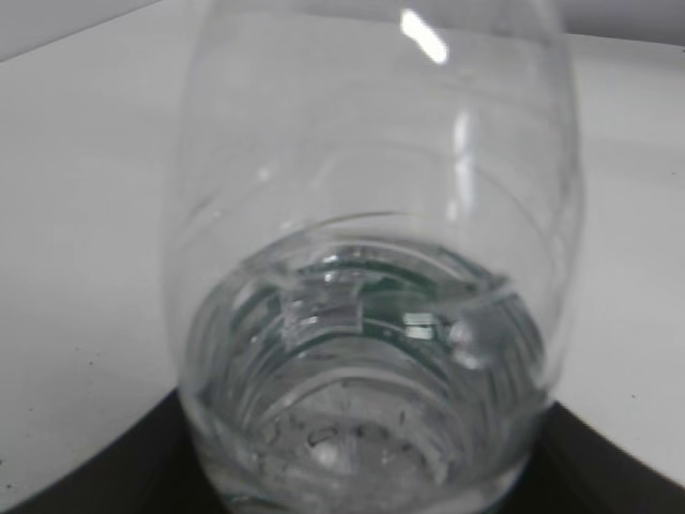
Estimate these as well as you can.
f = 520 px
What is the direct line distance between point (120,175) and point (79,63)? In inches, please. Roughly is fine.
About 7 in.
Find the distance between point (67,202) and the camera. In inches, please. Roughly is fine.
About 10 in.
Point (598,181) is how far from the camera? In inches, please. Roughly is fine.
About 11 in.
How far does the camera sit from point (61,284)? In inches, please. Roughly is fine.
About 8 in.
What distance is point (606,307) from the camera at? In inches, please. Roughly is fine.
About 8 in.
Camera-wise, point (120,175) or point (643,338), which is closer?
Point (643,338).
